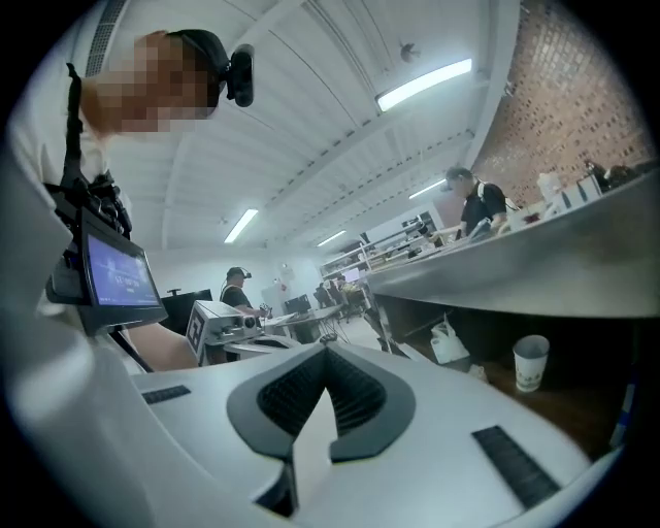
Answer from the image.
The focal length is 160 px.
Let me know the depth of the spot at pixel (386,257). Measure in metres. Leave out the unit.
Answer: 3.696
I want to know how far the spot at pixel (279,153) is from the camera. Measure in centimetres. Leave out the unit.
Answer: 171.7
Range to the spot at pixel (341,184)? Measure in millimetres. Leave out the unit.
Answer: 2814
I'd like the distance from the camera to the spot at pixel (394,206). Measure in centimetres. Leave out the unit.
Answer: 372.3
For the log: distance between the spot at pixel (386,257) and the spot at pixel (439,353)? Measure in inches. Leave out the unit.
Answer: 139.2
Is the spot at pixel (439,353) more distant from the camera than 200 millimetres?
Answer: Yep.
